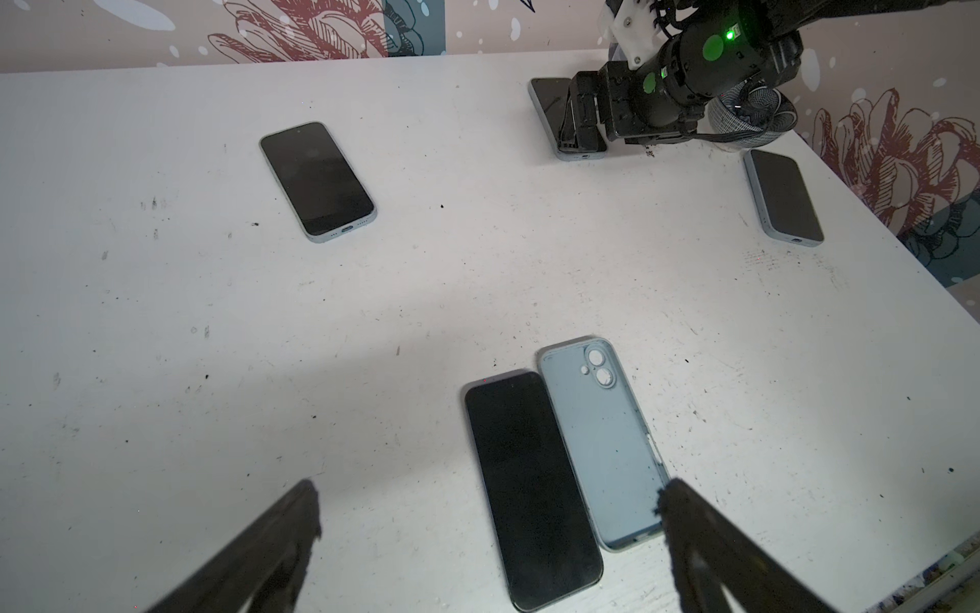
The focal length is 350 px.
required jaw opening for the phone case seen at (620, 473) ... 7.5 cm
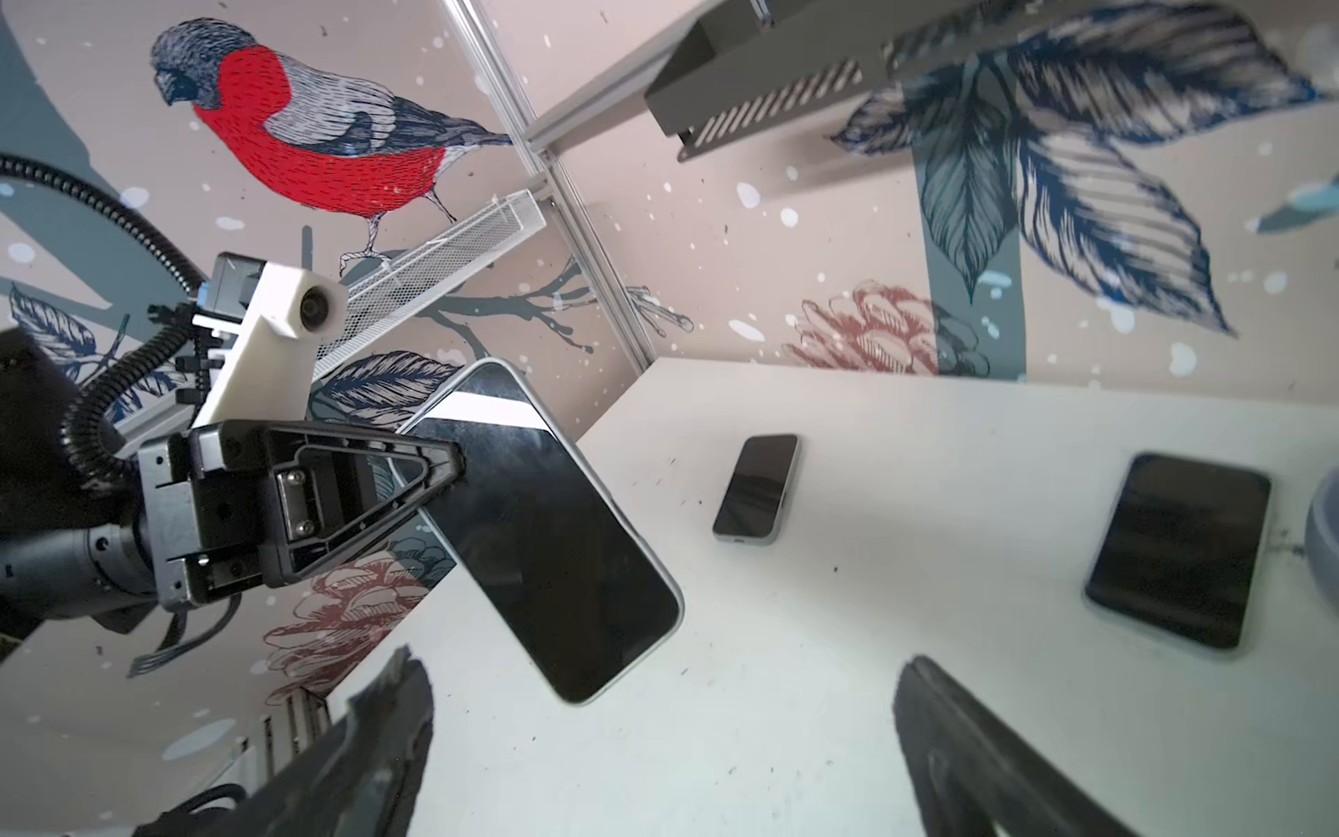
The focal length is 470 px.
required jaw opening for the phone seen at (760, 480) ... 6.8 cm
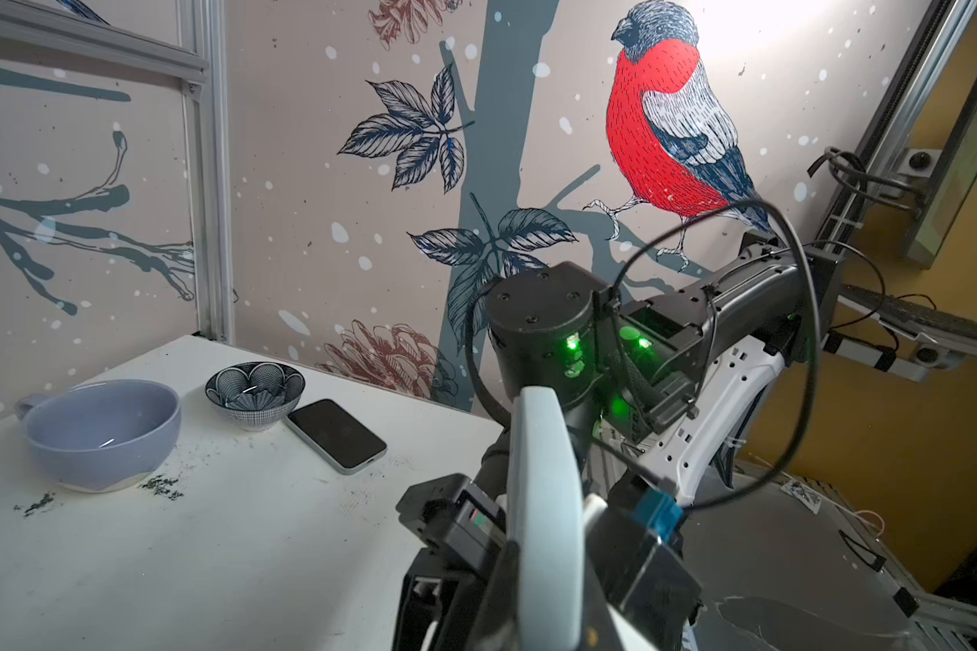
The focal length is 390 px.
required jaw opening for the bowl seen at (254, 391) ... 11.3 cm
